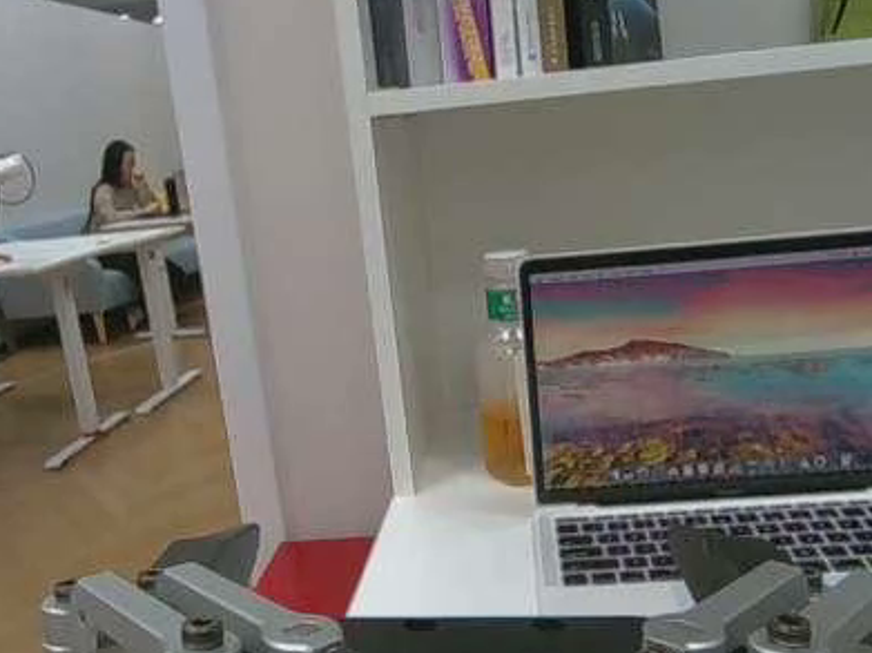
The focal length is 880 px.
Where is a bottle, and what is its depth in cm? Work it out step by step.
Location: (502, 355)
Edge pixels: (500, 253), (505, 482)
Apparent size = √((505 - 500)² + (482 - 253)²) = 229 px
Actual size ≈ 20.4 cm
Distance = focal length · actual size / apparent size = 880 · 20.4 / 229 = 78.4 cm
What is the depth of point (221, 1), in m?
0.93
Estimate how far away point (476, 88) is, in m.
0.68
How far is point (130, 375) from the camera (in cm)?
437.2
